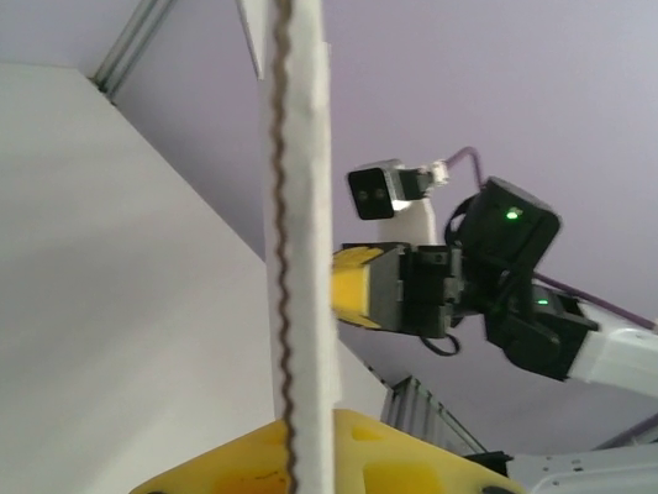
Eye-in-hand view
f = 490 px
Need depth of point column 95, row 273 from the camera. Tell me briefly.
0.494 meters from the camera.
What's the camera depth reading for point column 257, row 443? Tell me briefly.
Somewhere near 0.076 meters.
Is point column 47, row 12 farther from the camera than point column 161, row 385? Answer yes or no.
yes
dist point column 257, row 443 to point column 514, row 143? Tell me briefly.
0.679 meters or so.
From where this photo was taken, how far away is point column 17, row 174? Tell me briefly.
0.502 meters or so.
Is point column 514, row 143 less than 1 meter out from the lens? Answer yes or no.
yes
